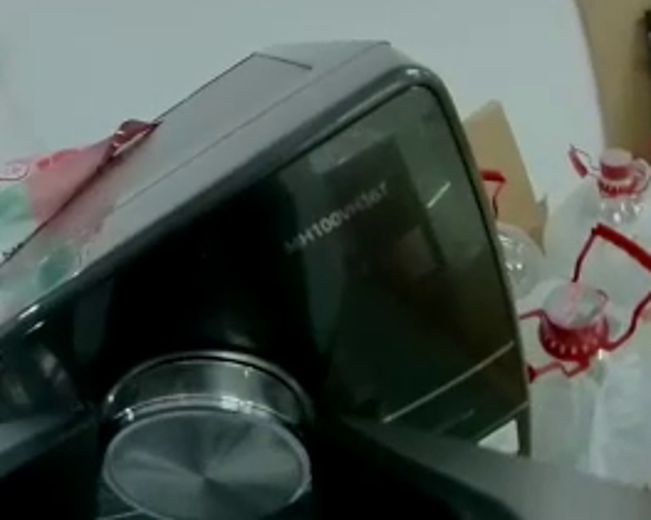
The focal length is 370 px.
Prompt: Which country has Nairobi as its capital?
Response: Kenya

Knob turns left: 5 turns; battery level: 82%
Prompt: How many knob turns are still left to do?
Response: There are 5 turns left.

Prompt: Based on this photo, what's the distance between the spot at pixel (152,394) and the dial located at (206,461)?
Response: 0.024 m

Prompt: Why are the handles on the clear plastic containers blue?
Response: They aren't blue; the handles on the clear plastic containers are red.

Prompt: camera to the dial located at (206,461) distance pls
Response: 0.090 m

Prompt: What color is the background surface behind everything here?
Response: It is mostly a plain white or pale grey surface, with a patch of brown at the upper right.

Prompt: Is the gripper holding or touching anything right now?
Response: The dark jaws at the bottom reach in on either side of the round metallic knob, but it isn't clear whether they are touching it.

